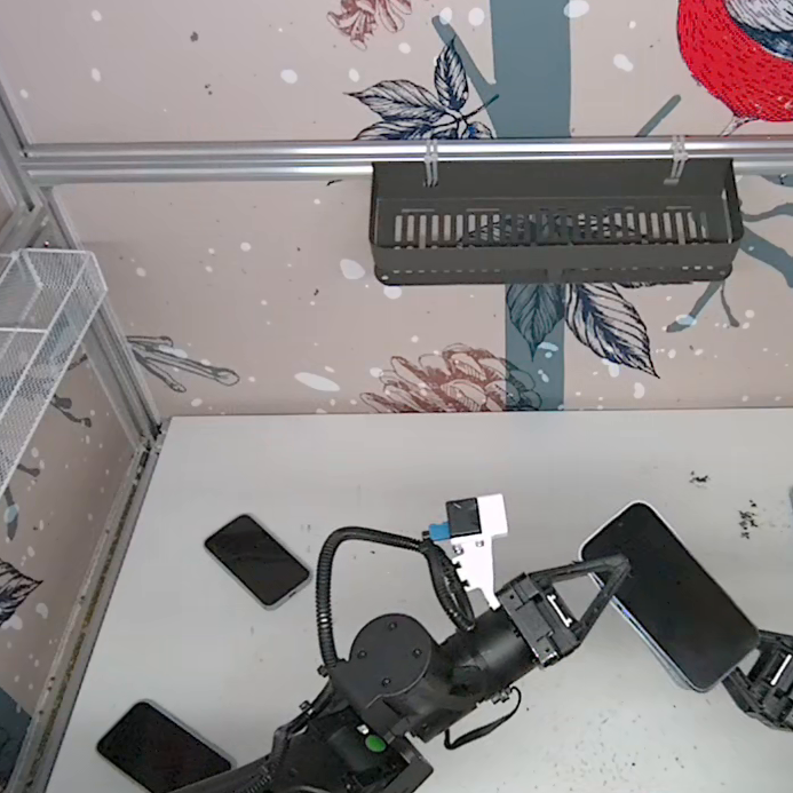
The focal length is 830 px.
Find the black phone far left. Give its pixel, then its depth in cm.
(252, 553), 109.4 cm
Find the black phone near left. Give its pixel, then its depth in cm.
(155, 738), 93.0 cm
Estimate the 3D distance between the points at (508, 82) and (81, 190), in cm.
53.3
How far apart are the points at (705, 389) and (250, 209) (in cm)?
69.3
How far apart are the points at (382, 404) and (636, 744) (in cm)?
64.1
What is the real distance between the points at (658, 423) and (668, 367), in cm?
8.5
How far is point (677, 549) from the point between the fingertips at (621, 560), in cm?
4.6
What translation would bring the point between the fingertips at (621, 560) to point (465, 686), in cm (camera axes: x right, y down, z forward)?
-12.2, 9.1, -3.4
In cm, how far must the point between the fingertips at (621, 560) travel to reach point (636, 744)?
35.4
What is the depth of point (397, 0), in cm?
87.3
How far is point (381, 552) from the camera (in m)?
0.657
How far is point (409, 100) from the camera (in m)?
0.949
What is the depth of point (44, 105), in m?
0.942
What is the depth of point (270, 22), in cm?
89.0
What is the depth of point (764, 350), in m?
1.223
